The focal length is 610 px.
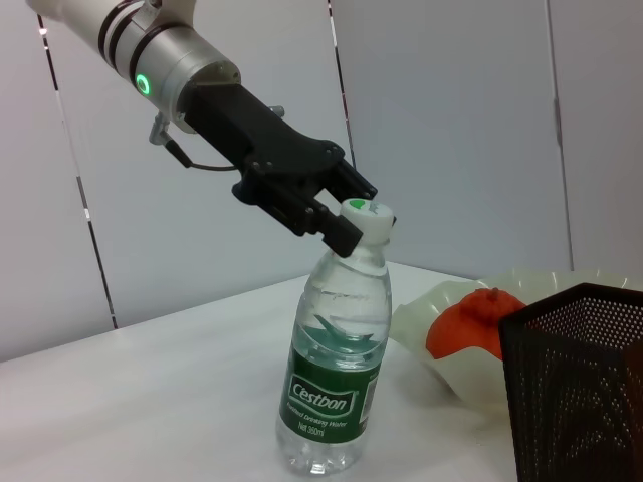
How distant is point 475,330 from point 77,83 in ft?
1.95

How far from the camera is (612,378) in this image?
0.890ft

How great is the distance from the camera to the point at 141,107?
0.81 m

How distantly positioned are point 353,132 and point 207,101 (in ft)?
1.85

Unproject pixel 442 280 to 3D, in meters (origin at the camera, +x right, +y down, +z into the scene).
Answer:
(0.149, 0.050, 0.794)

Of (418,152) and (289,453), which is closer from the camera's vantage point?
(289,453)

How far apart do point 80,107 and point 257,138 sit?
1.635 feet

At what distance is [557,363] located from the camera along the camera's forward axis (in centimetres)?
29.4

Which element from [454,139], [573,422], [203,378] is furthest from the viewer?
[454,139]

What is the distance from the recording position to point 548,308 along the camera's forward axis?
340 mm

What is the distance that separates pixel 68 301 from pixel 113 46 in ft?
1.63

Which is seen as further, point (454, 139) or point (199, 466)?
point (454, 139)

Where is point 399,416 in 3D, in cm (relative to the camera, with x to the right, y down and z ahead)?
(5.3, 13.1, 46.0)

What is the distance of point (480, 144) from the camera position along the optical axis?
703 millimetres

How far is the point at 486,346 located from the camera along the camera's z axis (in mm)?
453

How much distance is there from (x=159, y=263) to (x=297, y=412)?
1.695 ft

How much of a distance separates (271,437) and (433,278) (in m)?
0.40

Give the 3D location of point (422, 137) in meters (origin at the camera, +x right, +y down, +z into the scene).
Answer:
(0.122, -0.137, 0.790)

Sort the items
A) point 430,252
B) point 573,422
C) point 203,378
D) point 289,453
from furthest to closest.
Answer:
point 430,252 → point 203,378 → point 289,453 → point 573,422

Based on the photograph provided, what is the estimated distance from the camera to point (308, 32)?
0.90 metres

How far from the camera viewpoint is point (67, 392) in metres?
0.62

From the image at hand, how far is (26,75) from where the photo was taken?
750 millimetres
